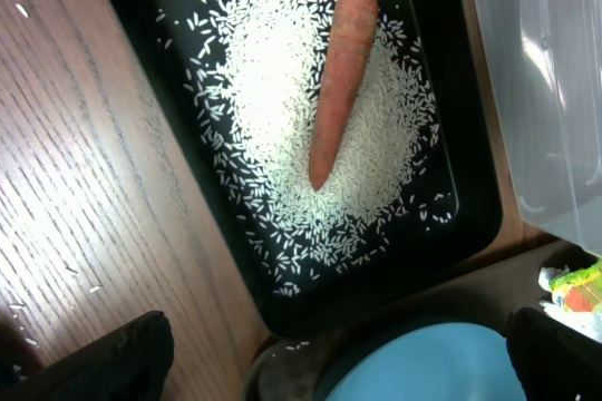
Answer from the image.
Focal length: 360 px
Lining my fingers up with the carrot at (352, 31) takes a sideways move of 1.0 cm to the right.
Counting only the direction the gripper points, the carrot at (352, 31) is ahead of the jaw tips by 16.7 cm.
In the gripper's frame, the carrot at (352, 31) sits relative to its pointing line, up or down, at 6.8 cm up.
